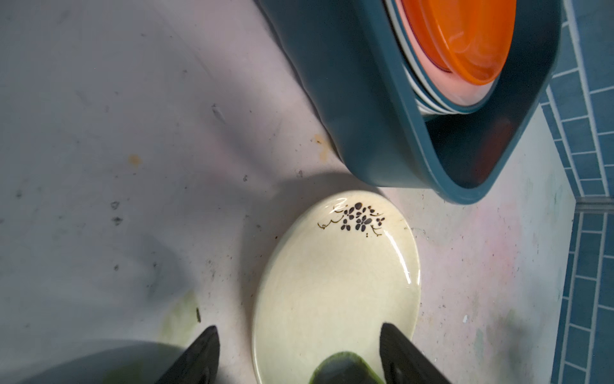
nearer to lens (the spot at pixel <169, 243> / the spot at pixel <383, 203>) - the spot at pixel <169, 243>
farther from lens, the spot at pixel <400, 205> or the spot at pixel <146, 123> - the spot at pixel <400, 205>
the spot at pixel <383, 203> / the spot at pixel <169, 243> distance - 14.3 cm
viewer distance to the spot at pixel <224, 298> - 11.9 cm
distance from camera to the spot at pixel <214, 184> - 11.5 cm
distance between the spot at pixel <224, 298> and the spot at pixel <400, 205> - 16.5 cm
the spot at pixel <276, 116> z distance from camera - 13.1 cm
